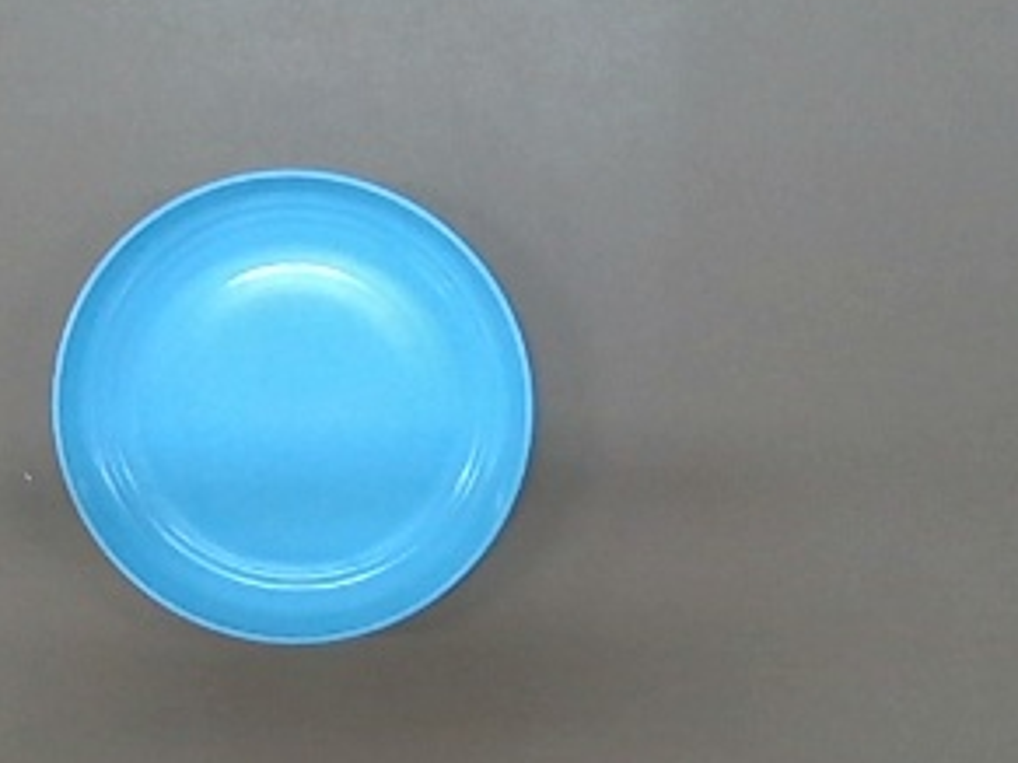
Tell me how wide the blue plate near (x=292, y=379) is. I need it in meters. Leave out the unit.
0.195

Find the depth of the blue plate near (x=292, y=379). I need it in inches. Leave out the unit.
22.6

